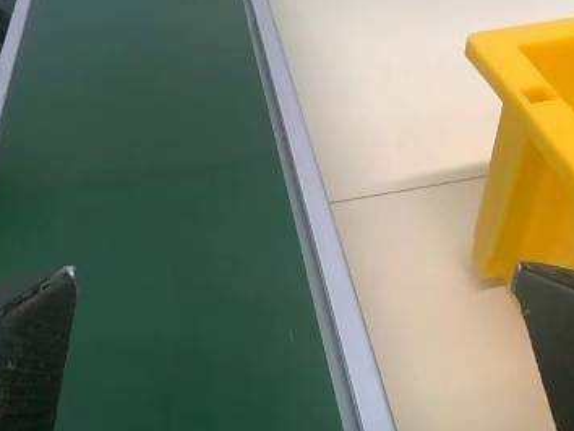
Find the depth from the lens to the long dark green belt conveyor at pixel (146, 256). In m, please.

0.155m

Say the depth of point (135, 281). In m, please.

0.150m

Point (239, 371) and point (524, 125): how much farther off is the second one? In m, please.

0.029m

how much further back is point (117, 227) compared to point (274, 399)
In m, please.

0.035m

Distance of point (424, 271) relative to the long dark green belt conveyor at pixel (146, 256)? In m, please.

0.107m

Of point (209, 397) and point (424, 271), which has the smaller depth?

point (209, 397)

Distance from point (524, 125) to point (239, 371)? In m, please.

0.092m

